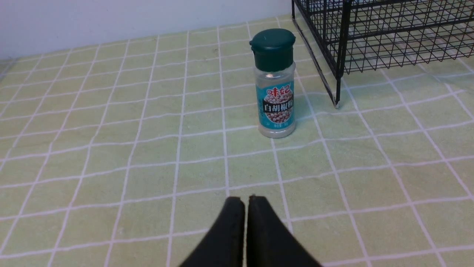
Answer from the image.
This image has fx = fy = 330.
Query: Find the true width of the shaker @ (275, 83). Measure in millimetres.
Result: 35 mm, roughly.
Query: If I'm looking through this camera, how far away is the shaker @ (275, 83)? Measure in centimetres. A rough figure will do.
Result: Around 30 cm.
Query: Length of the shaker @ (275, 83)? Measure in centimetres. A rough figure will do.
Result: It's about 11 cm long.
